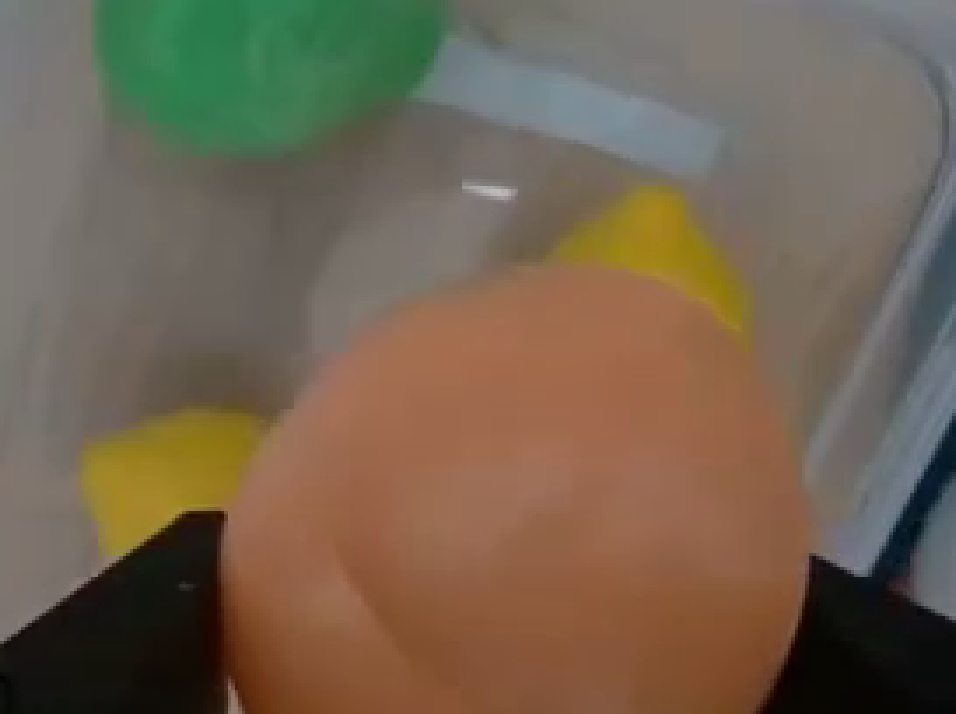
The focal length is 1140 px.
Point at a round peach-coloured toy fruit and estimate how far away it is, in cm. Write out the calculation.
Pixel: (516, 523)
Opposite edges: (246, 712), (787, 432)
Size in pixels = √((787 - 246)² + (712 - 432)²) = 609 px
True size ≈ 4.6 cm
Distance from the camera = focal length × true size / size in pixels = 1140 × 4.6 / 609 = 8.6 cm
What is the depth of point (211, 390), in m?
0.242
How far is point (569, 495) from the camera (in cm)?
8.1
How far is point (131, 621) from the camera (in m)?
0.081
